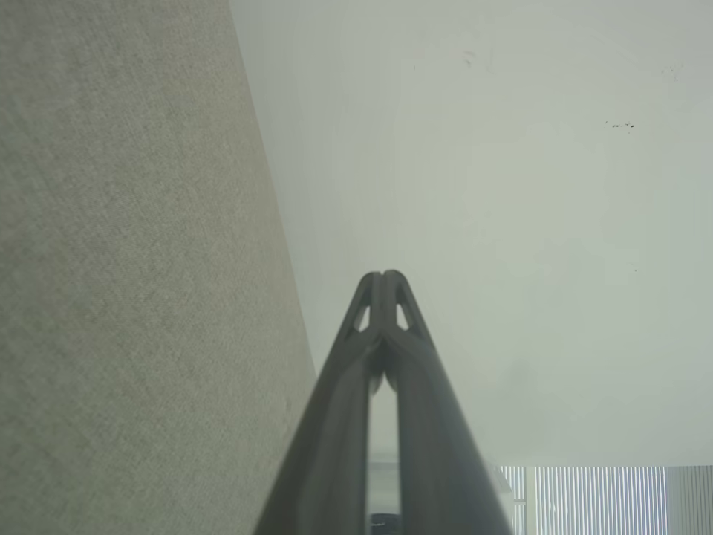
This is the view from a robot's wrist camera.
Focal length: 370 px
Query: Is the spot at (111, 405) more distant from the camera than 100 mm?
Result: Yes
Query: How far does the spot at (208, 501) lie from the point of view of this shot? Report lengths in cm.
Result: 25.1 cm
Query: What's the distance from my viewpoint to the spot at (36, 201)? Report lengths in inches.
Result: 5.5 in
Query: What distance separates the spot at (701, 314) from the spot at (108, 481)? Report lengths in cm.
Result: 96.8 cm
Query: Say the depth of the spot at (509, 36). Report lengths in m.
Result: 0.458 m
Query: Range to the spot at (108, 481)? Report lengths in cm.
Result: 17.7 cm
